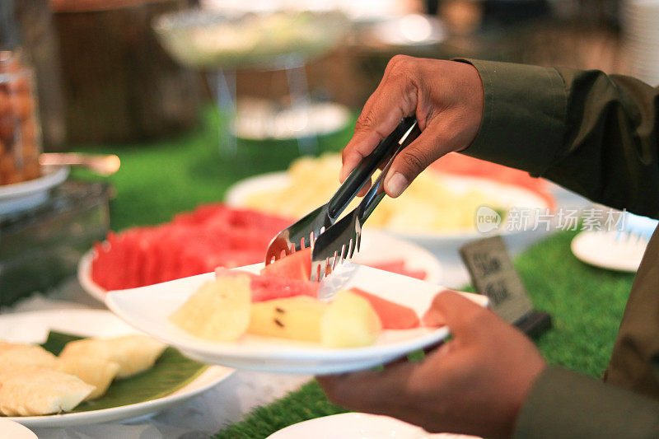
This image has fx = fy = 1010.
The white ceramic plate at column 283, row 352 has a depth from the camera of twenty-four inches.
Of pixel column 248, row 23 and the metal serving tongs at column 353, row 221, the one in front from the camera's view is the metal serving tongs at column 353, row 221.
The nearer to the camera, of the glass serving bowl at column 249, row 37 and the price card holder at column 502, row 284, is the price card holder.
